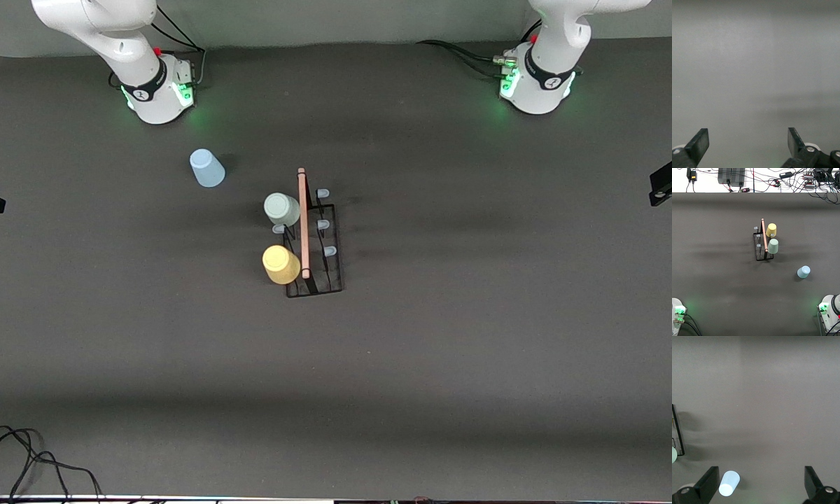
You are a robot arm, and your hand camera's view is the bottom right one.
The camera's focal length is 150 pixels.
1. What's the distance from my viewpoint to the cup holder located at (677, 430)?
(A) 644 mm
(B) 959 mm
A
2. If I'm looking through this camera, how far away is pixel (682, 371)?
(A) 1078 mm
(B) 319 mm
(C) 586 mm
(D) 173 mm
C
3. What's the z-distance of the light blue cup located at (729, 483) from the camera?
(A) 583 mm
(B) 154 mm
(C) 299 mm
A
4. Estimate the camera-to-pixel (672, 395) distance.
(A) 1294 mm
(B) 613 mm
B
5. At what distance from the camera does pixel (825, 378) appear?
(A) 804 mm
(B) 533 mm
B
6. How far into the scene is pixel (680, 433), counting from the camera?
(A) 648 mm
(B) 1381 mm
A
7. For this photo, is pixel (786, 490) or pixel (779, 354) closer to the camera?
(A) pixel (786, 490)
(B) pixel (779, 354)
B
